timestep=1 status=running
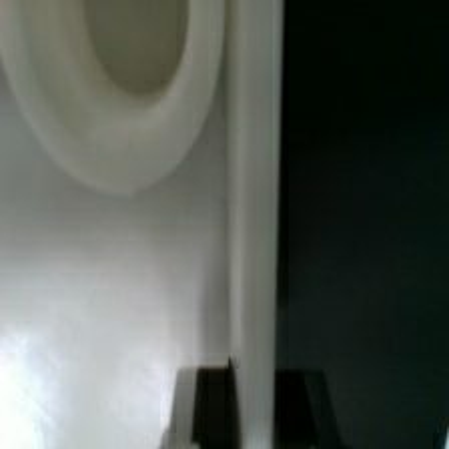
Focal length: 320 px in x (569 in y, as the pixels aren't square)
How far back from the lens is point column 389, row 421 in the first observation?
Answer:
125 millimetres
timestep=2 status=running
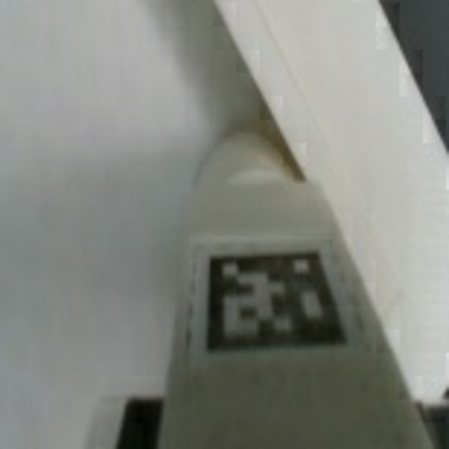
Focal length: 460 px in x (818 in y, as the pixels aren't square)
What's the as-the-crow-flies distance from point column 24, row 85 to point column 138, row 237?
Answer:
38 millimetres
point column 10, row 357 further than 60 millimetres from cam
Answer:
yes
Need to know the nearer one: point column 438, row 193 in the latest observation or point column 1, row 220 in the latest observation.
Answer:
point column 438, row 193 in the latest observation
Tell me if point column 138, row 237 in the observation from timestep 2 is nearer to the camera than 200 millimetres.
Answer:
yes
